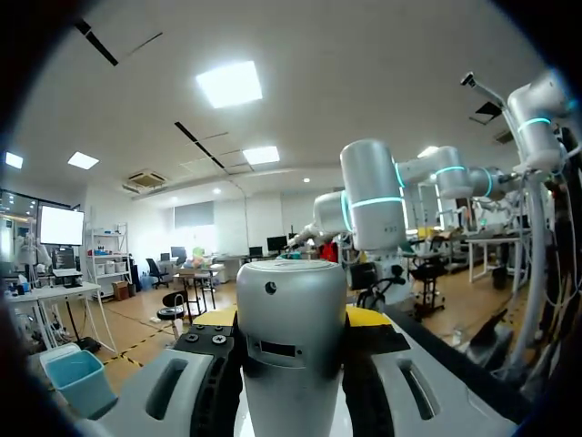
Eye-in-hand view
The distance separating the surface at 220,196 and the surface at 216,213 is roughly 47.9 cm.
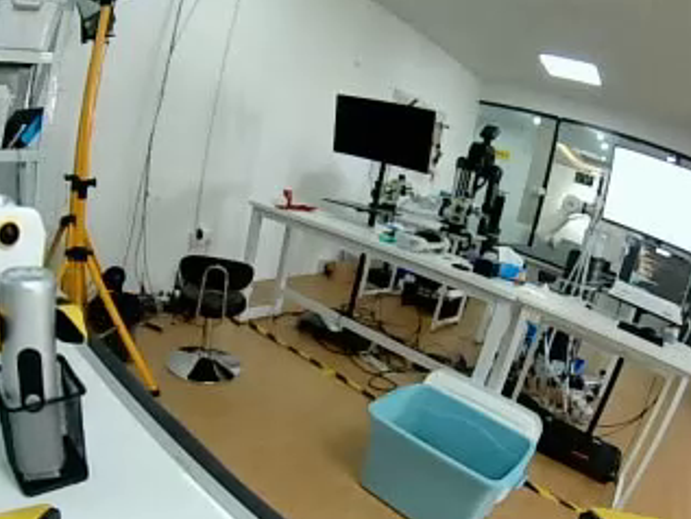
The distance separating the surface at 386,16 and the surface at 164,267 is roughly 305.0 cm.
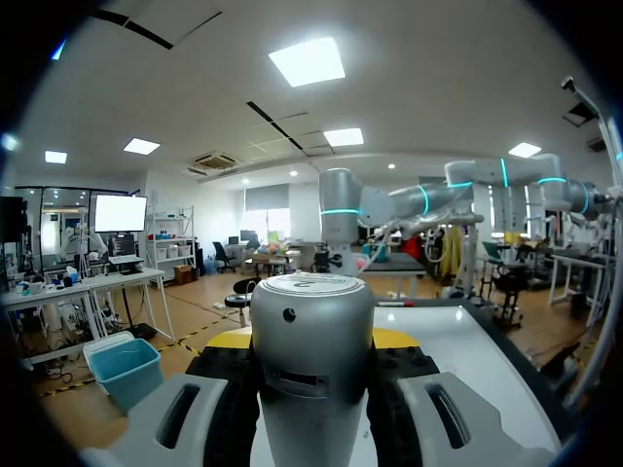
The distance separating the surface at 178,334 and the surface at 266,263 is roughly 132.1 cm.
